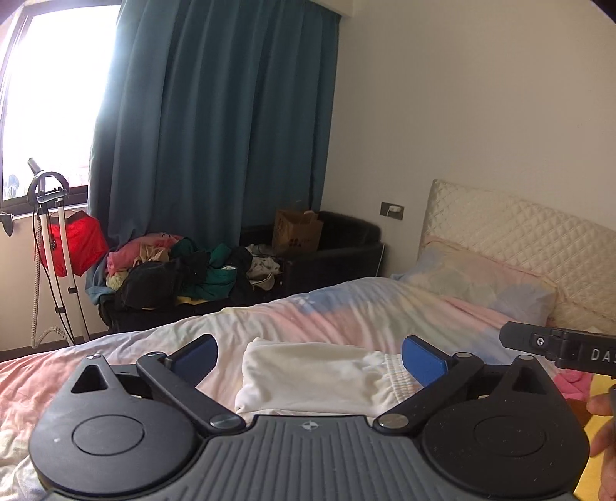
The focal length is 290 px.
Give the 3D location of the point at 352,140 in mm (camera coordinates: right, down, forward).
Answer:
(270, -857, 1768)

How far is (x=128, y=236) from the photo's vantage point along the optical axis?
1.291m

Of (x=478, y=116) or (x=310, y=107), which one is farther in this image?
(x=310, y=107)

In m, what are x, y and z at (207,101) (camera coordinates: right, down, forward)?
(-0.601, -0.956, 1.366)

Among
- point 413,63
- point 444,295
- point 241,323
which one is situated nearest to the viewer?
point 241,323

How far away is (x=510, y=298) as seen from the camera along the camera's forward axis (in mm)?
893

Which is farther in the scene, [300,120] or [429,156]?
[300,120]

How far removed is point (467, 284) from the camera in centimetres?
100.9

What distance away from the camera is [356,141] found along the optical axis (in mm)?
1734

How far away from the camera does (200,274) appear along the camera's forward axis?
4.054 feet

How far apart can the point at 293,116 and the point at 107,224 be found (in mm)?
1335

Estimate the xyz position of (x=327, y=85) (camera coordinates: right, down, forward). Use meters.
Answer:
(0.116, -1.309, 1.753)

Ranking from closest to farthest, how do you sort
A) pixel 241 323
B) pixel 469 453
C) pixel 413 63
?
pixel 469 453, pixel 241 323, pixel 413 63

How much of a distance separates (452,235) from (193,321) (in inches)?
45.38

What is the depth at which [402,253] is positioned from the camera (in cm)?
159.4

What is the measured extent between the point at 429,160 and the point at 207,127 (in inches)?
49.26

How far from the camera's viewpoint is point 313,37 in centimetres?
154.6

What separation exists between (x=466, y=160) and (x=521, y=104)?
43.2 cm

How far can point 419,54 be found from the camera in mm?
1222

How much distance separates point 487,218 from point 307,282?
0.901m

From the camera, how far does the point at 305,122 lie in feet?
5.841

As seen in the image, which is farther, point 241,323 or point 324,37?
point 324,37

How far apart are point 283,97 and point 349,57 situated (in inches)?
23.40
